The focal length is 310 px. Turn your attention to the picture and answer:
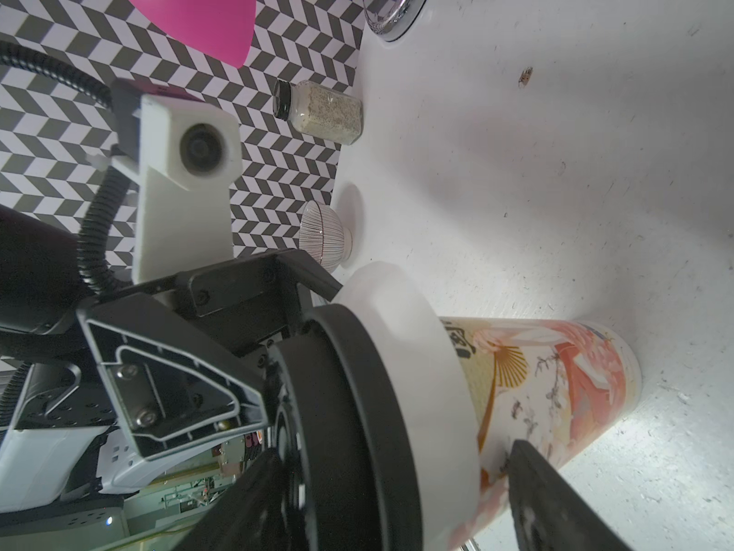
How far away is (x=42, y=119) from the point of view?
393 millimetres

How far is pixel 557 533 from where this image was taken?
5.8 centimetres

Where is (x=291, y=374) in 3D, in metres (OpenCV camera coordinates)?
(-0.018, 0.023, 0.076)

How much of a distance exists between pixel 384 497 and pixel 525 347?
0.069 metres

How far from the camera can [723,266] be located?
0.461ft

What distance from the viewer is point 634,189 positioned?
17.2cm

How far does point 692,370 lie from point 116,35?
600 millimetres

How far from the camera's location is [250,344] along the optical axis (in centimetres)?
17.6

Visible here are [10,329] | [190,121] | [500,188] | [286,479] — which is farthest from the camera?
[500,188]

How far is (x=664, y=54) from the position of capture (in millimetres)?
164

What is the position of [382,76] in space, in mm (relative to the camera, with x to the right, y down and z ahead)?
(20, -232, 394)

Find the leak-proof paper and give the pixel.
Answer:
(396, 306)

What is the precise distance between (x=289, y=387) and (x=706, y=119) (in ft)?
0.726

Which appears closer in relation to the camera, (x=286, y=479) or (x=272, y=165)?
(x=286, y=479)

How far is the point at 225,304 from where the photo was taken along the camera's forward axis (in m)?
0.168

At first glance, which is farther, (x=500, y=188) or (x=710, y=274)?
(x=500, y=188)

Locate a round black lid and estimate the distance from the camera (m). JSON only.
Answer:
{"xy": [358, 406], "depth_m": 0.070}

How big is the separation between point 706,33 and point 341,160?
392mm

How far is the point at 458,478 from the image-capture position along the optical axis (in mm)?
72
